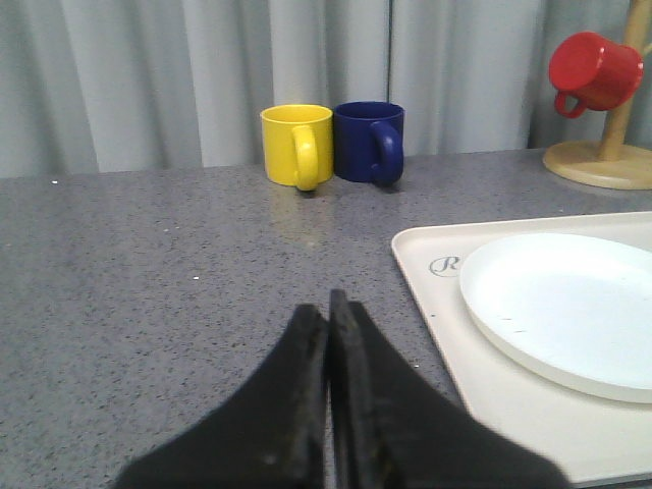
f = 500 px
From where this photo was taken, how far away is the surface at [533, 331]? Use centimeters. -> ~35.9 cm
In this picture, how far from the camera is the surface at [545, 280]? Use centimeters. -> ~41.7 cm
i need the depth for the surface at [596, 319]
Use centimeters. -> ~37.0 cm
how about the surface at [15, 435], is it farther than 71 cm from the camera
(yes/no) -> no
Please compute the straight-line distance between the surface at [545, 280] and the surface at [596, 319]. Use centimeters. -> ~5.5 cm
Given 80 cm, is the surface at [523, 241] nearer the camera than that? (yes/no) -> yes
